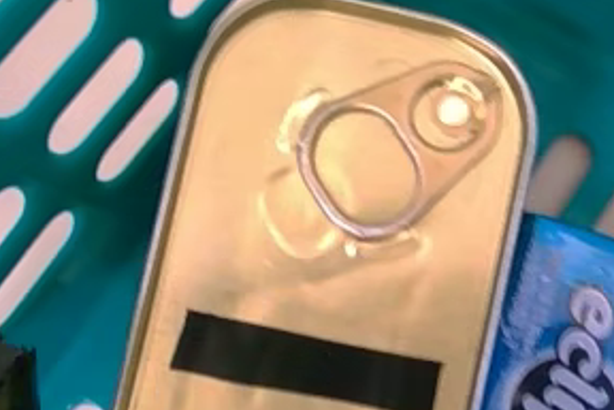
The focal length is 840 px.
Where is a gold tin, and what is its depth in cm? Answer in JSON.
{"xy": [320, 297], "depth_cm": 13.5}
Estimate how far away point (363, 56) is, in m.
0.136
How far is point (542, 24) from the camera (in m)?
0.183
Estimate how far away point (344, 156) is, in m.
0.136
